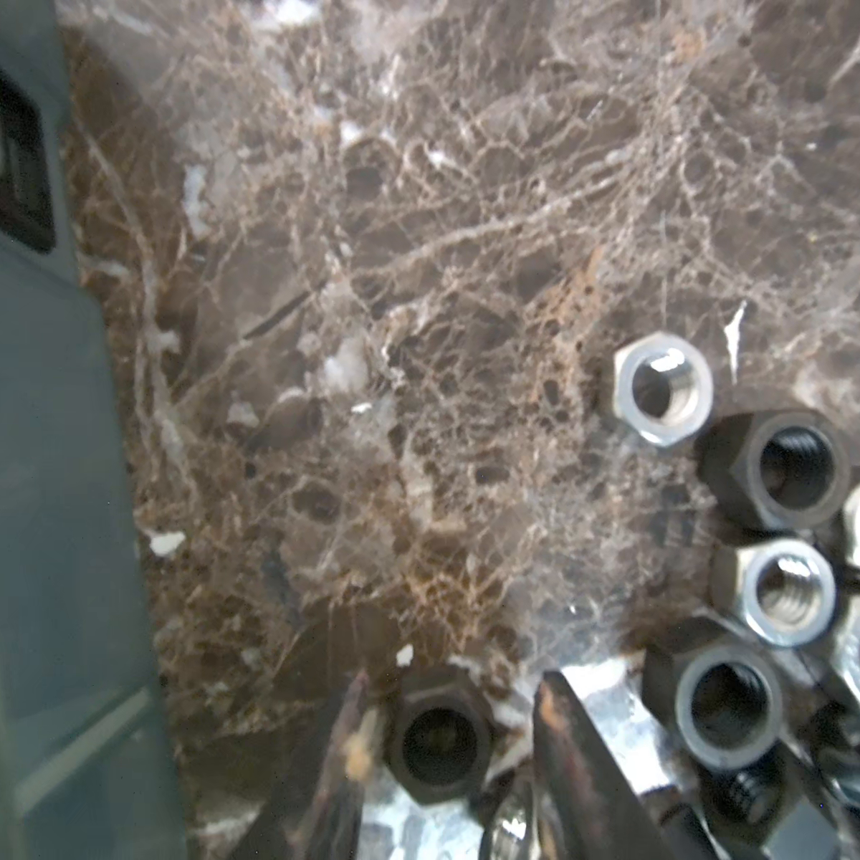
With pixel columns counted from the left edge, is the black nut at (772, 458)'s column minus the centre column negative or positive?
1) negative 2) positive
2
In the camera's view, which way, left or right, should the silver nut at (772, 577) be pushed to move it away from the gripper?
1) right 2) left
1
